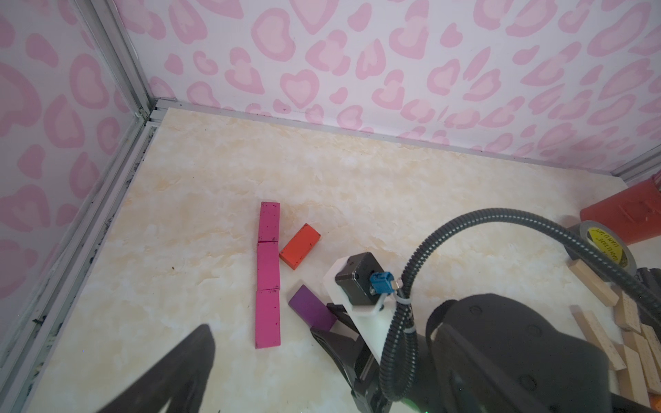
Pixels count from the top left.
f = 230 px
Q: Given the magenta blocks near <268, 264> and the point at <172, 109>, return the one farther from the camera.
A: My answer is the point at <172, 109>.
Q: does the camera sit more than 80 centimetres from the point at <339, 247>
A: No
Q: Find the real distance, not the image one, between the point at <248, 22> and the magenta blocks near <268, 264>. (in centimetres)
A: That's roughly 34.8 centimetres.
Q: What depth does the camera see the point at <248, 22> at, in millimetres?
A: Close to 361 millimetres.
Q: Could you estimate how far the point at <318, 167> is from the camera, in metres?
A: About 0.425 metres.
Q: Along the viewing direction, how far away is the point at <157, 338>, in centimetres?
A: Approximately 25.8 centimetres.
